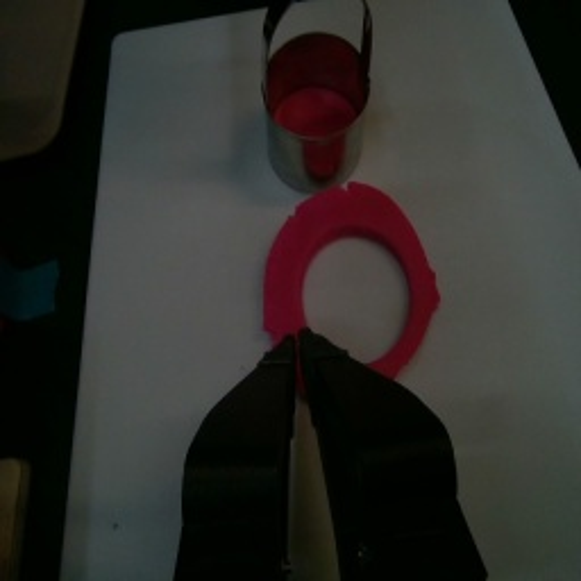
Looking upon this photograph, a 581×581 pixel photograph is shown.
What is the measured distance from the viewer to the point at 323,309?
0.178 metres

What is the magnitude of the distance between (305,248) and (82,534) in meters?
0.141

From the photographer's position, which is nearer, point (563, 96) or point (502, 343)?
point (502, 343)

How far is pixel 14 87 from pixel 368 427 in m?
0.289

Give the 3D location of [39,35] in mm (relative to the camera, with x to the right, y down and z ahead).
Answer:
(-182, -139, 254)

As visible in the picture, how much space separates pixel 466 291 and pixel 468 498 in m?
0.072

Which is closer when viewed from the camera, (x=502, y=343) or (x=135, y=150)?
(x=502, y=343)

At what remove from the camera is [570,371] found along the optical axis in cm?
16.2

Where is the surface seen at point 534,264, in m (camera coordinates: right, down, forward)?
(0.124, -0.010, 0.179)

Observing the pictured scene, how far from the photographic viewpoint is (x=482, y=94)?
21.4 cm

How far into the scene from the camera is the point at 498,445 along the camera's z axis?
15.4cm

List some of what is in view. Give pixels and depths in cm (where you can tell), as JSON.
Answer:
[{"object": "board", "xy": [182, 341], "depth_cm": 17.7}, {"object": "flat pink dough ring", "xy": [289, 255]}]

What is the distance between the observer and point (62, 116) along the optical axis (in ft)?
0.752

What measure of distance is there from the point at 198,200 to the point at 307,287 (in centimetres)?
7.4

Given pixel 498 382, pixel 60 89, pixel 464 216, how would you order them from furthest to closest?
pixel 60 89 → pixel 464 216 → pixel 498 382

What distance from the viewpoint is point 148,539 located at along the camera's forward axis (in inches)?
5.94

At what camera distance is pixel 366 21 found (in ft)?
0.576

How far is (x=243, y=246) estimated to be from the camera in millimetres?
192
